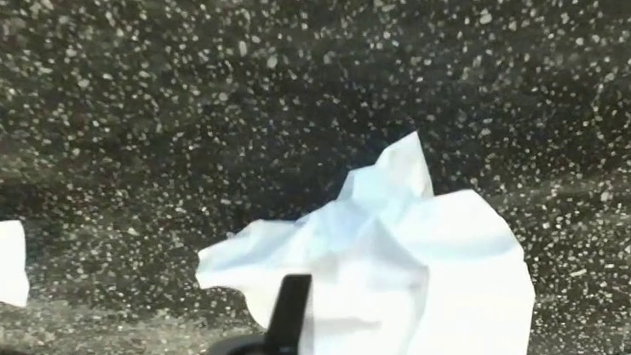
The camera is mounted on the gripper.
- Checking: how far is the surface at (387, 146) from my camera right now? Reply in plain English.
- The surface at (387, 146) sits about 22.3 centimetres away.
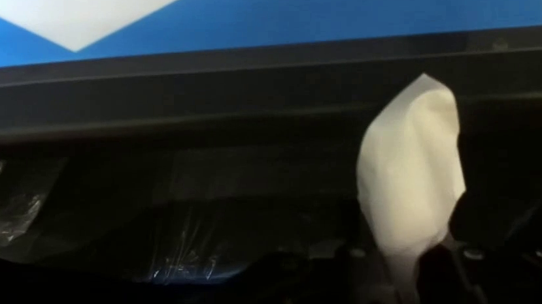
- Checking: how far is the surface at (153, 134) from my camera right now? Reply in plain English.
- The surface at (153, 134) sits about 14.8 centimetres away.
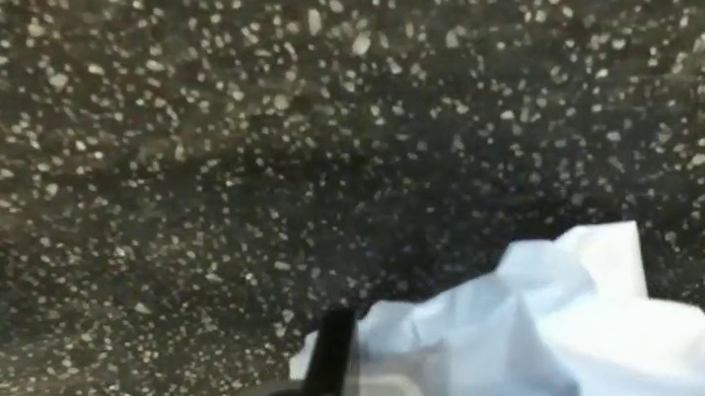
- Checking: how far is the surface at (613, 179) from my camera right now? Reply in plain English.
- The surface at (613, 179) sits about 15.8 centimetres away.
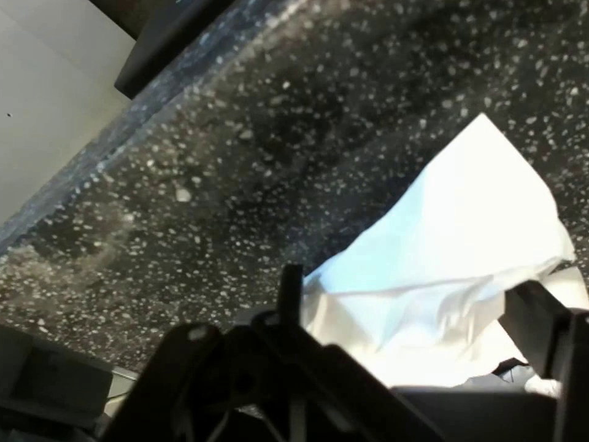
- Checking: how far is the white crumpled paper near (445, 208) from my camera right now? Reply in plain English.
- The white crumpled paper near (445, 208) sits about 13.7 centimetres away.
